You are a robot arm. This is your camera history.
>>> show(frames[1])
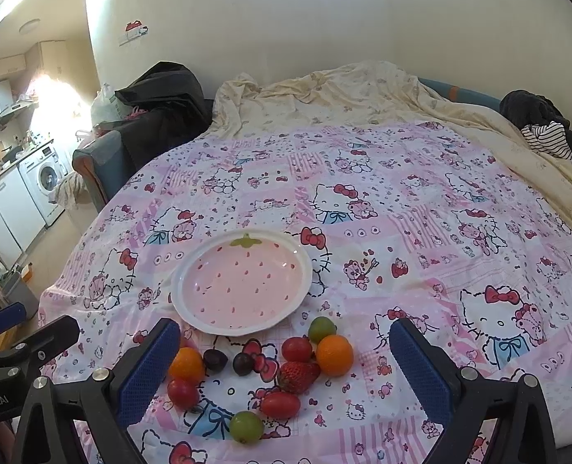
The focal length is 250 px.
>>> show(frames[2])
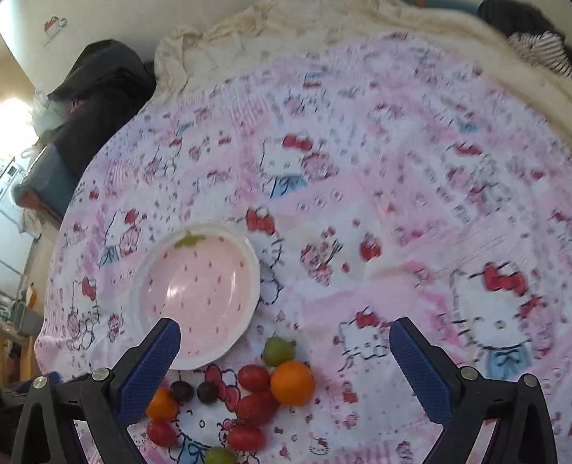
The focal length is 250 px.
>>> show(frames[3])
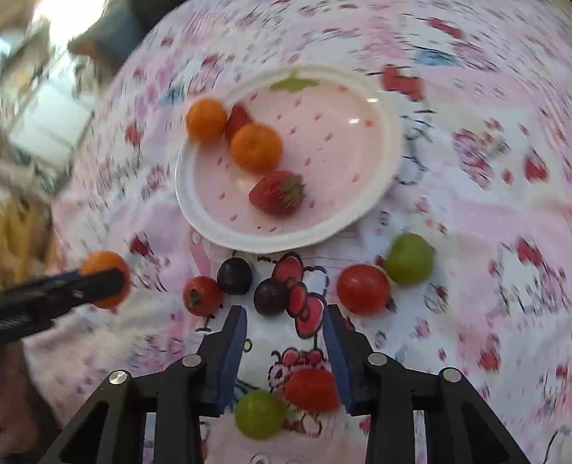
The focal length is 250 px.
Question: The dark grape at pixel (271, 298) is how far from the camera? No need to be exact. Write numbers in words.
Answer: Sixteen centimetres.

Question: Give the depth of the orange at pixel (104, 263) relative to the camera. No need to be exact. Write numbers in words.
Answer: Fifteen centimetres.

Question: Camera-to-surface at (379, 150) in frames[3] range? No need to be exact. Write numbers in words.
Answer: Eighteen centimetres.

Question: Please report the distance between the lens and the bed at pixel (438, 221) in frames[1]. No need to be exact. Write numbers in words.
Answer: Thirty-eight centimetres.

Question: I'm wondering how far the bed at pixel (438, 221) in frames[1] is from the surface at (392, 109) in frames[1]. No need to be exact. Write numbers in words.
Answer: Ninety-seven centimetres.

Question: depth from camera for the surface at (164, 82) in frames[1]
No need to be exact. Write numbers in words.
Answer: One hundred seven centimetres.

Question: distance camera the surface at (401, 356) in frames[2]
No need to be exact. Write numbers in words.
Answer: Nine centimetres.

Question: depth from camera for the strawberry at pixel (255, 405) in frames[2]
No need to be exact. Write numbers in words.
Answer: Nineteen centimetres.

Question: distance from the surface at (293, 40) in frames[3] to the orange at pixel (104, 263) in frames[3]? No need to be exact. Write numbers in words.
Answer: Thirty-three centimetres.

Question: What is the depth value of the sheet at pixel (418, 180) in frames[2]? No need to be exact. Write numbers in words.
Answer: Twenty-nine centimetres.

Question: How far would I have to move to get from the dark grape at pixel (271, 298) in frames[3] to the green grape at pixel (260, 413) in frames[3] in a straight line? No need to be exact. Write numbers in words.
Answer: Eight centimetres.

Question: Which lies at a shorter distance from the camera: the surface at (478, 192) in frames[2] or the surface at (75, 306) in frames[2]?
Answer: The surface at (478, 192) in frames[2].

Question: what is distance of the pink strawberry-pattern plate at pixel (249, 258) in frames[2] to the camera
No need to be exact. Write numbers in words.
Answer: Thirty centimetres.

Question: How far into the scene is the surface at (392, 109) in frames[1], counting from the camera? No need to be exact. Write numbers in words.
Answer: One hundred nine centimetres.

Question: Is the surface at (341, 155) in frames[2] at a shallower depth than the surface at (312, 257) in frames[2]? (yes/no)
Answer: No.

